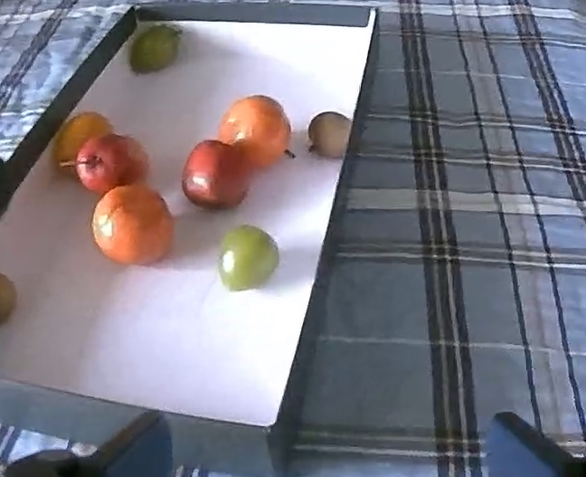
Give me the direct distance from the spot at (159,459) to the spot at (138,317). Measure in inches. Answer in JSON.
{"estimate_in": 7.5}
Work out how far the spot at (288,243) is from the camera's viewpoint. Measure in inches. Answer in JSON.
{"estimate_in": 12.8}
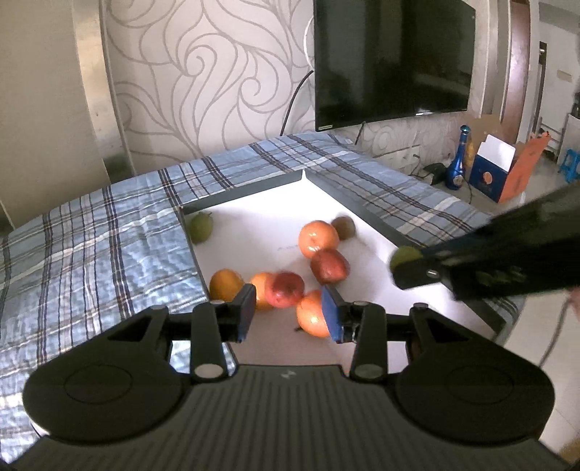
Give me the direct distance from the spot at (329,20) to the spot at (290,325). Measure in inches. Answer in JSON.
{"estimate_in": 25.1}
Work out how far the spot at (422,57) is from the camera's viewpoint. Measure in inches. Answer in JSON.
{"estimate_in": 27.7}
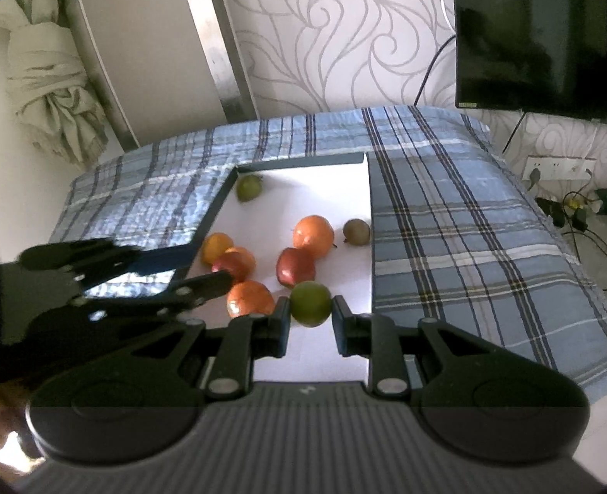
Give me the direct distance from the spot at (162,16) to the spot at (487,238). Measure in inches. Answer in JSON.
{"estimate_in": 27.3}
Work out how far the spot at (326,35) is from the camera's viewpoint. Measure in inches. Answer in JSON.
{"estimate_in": 18.8}
